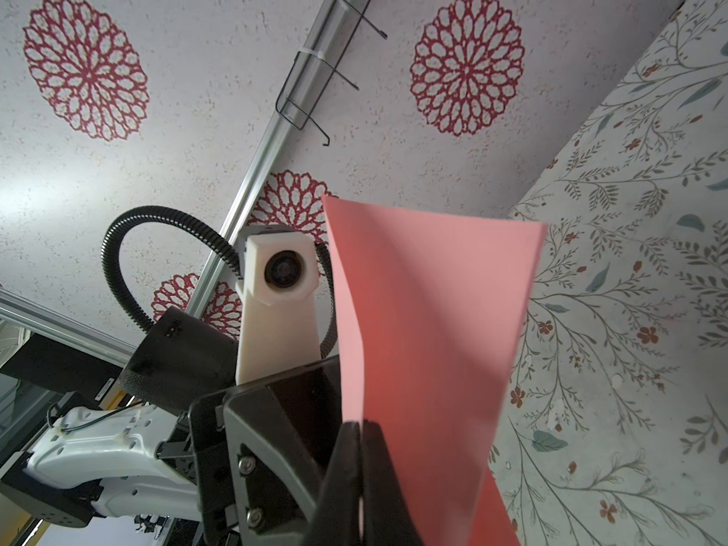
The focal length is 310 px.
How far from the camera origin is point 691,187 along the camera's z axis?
0.267m

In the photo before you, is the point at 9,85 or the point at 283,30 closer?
the point at 283,30

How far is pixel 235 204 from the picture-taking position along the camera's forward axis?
1.653ft

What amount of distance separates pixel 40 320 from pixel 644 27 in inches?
46.28

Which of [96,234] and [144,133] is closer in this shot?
[144,133]

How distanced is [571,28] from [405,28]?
0.792ft

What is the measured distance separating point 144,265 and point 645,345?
2.435 ft

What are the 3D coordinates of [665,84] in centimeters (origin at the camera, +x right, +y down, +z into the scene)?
(33.5, -19.7, 33.4)

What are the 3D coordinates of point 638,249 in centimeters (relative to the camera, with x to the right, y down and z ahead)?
(25.4, -2.1, 28.3)

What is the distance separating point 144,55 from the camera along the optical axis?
0.434 m

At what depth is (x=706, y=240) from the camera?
0.241 meters

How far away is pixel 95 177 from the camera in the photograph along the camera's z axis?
0.512 metres

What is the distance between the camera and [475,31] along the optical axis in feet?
1.421

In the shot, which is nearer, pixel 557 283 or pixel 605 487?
pixel 605 487

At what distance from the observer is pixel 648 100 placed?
34.4 centimetres

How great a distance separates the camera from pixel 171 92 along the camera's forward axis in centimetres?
45.5

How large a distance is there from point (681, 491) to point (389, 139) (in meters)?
0.476

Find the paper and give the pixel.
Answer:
(424,331)
